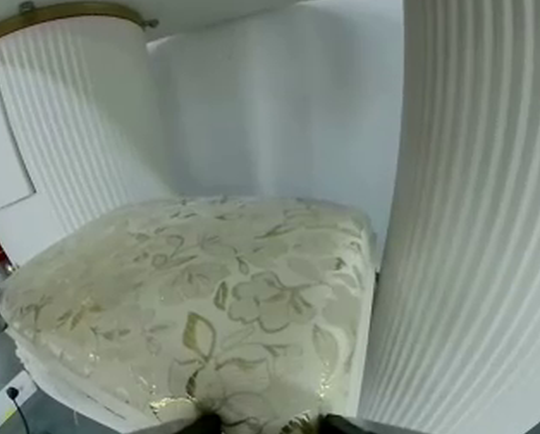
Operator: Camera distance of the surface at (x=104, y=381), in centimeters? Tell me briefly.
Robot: The camera sees the surface at (x=104, y=381) at a depth of 9.8 cm.
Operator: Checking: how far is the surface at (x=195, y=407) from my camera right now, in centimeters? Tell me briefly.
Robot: The depth of the surface at (x=195, y=407) is 8.9 cm.
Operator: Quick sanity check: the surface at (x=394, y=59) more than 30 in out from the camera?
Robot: No
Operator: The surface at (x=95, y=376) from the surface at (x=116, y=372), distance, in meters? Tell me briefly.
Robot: From the surface at (x=95, y=376) to the surface at (x=116, y=372) it is 0.014 m.
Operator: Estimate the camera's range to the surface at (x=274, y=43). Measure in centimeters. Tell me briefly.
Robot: The surface at (x=274, y=43) lies at roughly 37.9 cm from the camera.
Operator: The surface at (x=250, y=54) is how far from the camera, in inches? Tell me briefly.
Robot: Seen from the camera, the surface at (x=250, y=54) lies at a depth of 15.9 in.
